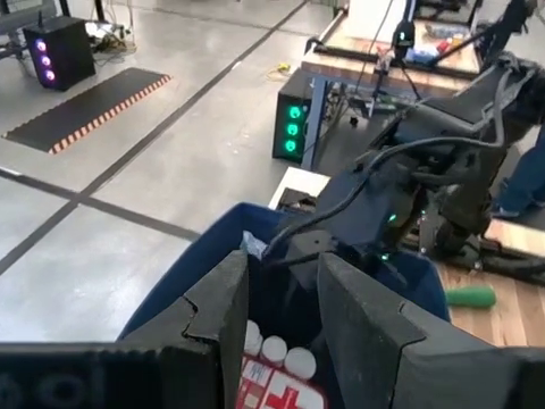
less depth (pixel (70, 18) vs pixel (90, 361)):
Pixel (90, 361).
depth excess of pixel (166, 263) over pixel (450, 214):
1.08 m.
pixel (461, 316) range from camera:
0.71 m.
